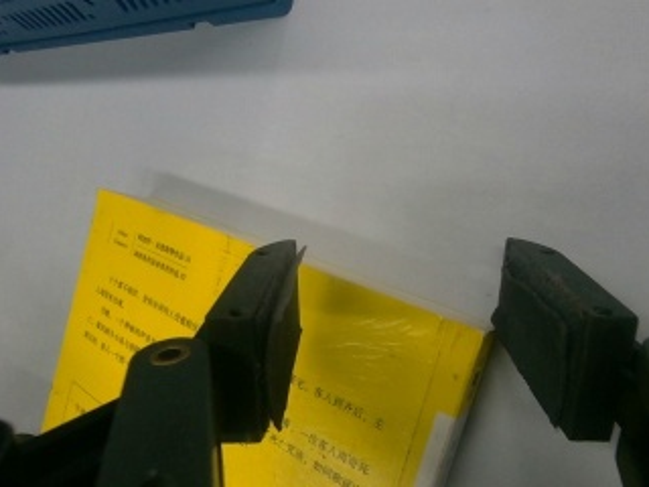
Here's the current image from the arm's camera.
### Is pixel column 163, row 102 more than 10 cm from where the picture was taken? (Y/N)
Y

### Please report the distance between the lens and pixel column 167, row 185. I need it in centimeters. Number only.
18.1

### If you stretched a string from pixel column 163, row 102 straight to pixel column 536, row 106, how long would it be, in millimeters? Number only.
146

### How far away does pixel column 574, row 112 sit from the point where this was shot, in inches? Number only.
4.0

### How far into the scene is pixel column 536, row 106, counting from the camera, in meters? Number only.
0.106

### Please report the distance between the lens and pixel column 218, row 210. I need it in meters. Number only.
0.164

